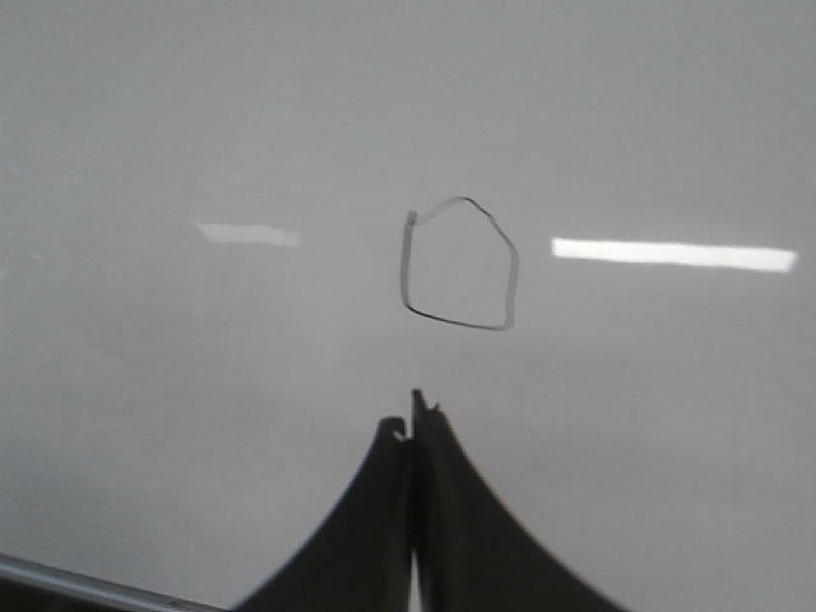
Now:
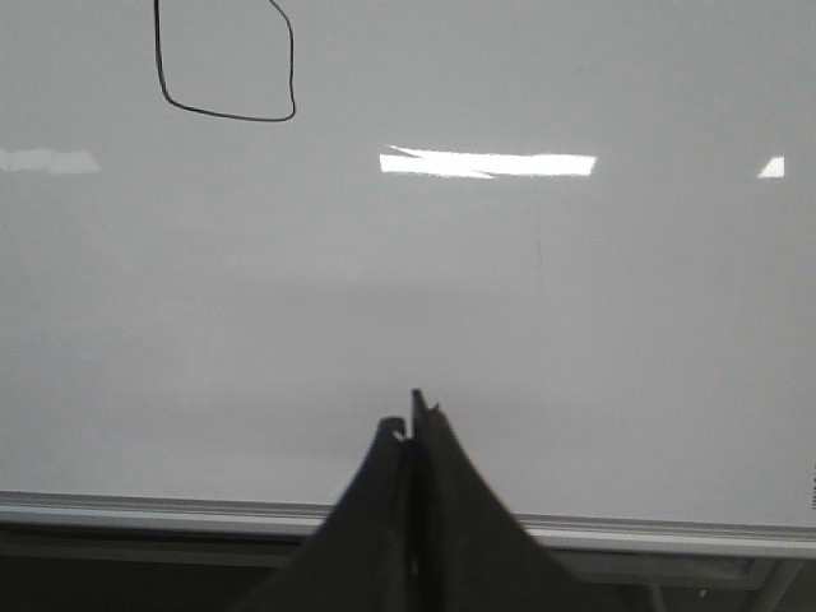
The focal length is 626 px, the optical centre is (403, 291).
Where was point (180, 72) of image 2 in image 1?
[418, 285]
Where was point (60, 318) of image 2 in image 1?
[305, 475]
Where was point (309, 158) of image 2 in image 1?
[521, 364]
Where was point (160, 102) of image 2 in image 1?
[400, 308]
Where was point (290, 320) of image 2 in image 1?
hidden
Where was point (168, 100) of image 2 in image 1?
[407, 306]
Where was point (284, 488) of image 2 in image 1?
out of view
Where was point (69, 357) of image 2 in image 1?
[308, 509]
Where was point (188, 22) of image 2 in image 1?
[428, 246]
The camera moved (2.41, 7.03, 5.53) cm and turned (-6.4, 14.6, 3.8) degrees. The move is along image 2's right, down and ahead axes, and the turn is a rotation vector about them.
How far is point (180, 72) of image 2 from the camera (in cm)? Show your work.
In image 1: (418, 285)
Lens distortion: small
Without the rotation = (418, 285) rotated by (6.4, -14.6, -3.8) degrees = (252, 218)
Disparity in y = 218 − 72 = 146 px
Pixels from centre = 218 − 291 = -73 px
Depth = (focal length × move down − pixels from centre × move ahead) ÷ disparity = (626 × 7.03 − (-73) × 5.53) ÷ 146 = (4400.78 − (-403.69)) ÷ 146 = 4804.47 ÷ 146 = 32.9 cm
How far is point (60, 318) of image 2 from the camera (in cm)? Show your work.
In image 1: (305, 475)
Lens distortion: small
Without the rotation = (305, 475) rotated by (6.4, -14.6, -3.8) degrees = (147, 423)
Disparity in y = 423 − 318 = 105 px
Pixels from centre = 423 − 291 = 132 px
Depth = (focal length × move down − pixels from centre × move ahead) ÷ disparity = (626 × 7.03 − 132 × 5.53) ÷ 105 = (4400.78 − 729.96) ÷ 105 = 3670.82 ÷ 105 = 35.0 cm
